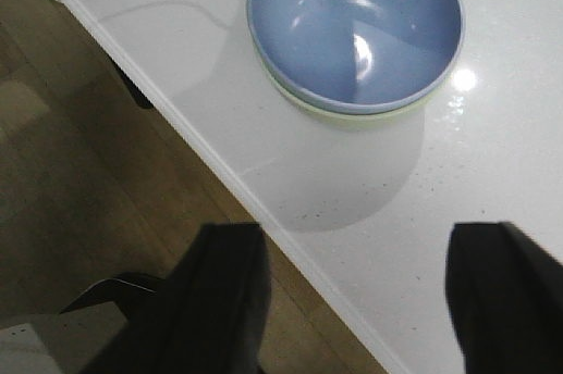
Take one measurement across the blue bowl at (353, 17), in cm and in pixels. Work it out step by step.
Actual size ≈ 13.2 cm
Edge pixels: (249, 23), (461, 19)
Size in pixels = √((461 − 249)² + (23 − 19)²) = 212 px
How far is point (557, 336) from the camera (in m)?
0.079
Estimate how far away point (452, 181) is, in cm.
35.8
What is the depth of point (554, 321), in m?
0.080
